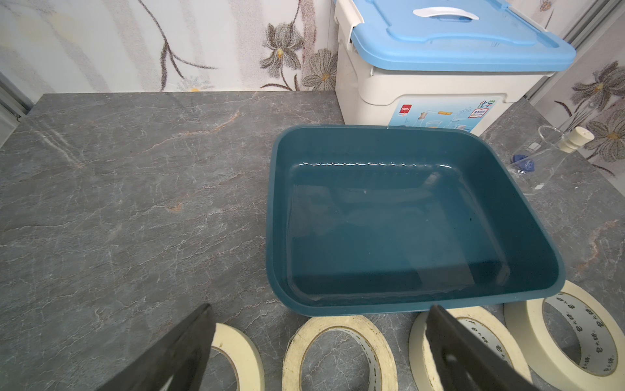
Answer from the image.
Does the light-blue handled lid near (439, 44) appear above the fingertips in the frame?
Yes.
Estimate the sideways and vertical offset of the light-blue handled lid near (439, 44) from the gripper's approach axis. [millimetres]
Aligning the claw with the light-blue handled lid near (439, 44) in the end effector's frame takes 159 mm right and 122 mm up.
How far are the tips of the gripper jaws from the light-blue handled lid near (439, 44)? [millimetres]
It measures 338 mm.
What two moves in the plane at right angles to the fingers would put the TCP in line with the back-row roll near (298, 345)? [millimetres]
Move the gripper 20 mm left and 138 mm down.
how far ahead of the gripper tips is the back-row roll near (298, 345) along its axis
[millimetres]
68 mm.
